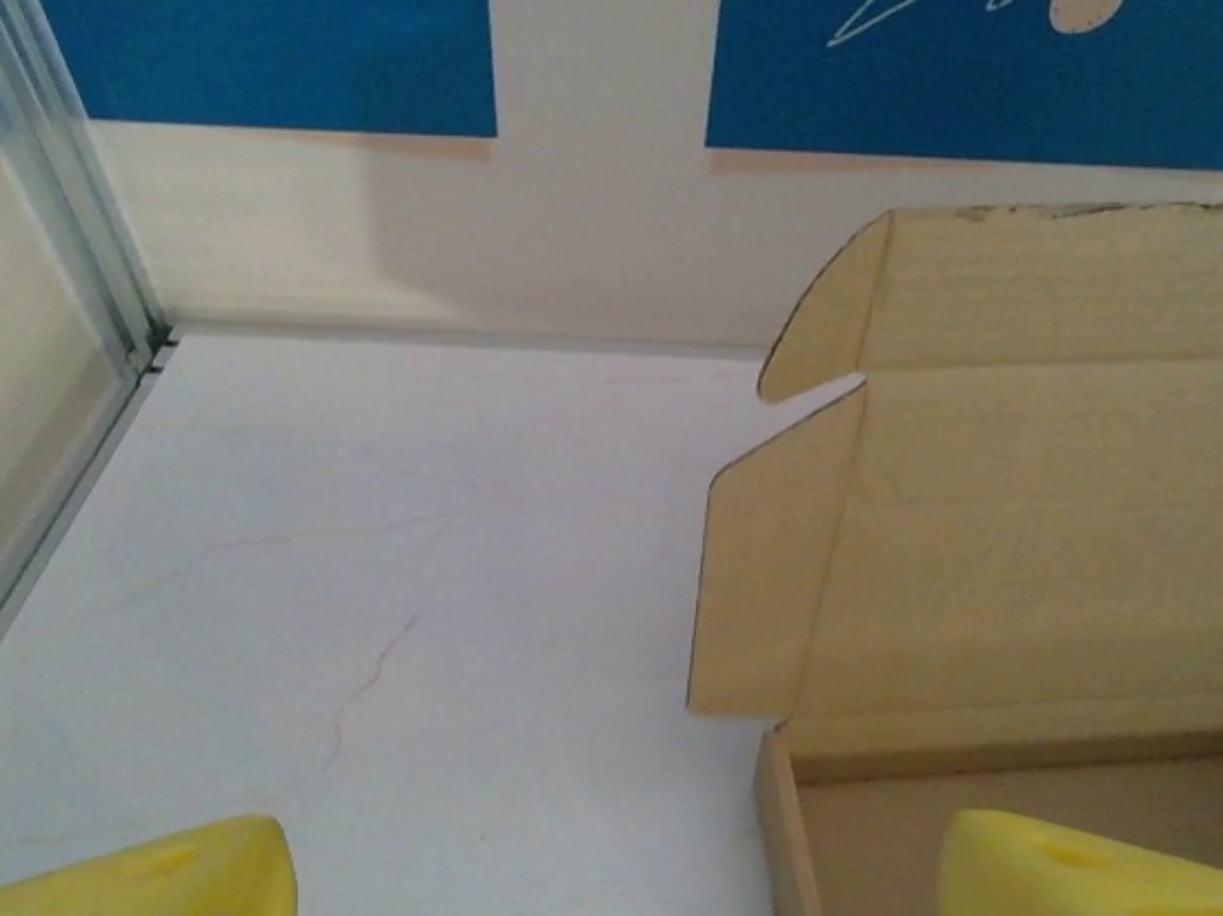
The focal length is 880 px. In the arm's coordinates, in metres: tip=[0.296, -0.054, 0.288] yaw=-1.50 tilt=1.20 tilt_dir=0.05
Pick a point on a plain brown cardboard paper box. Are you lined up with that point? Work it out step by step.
Plain brown cardboard paper box: at (1008, 583)
Spot straight below the gripper: below the picture
Gap right in the picture ≈ 0.146 m
Gap up in the picture ≈ 0.156 m
Picture right, in the arm's axes = (cos(yaw), sin(yaw)) = (cos(-1.50), sin(-1.50)) = (0.071, -0.997)
Picture up, in the arm's axes = (-sin(yaw), cos(yaw)) = (0.997, 0.071)
Move = gap right × picture right + gap up × picture up = 0.146 × (0.071, -0.997) + 0.156 × (0.997, 0.071) = (0.166, -0.134) m
Goal = tip + move = (0.296, -0.054) + (0.166, -0.134) = (0.462, -0.188) m
Length of the move = √(0.166² + (-0.134)²) = 0.213 m
Lined up (within 0.02 m)? 0.213 ≥ 0.02, so no
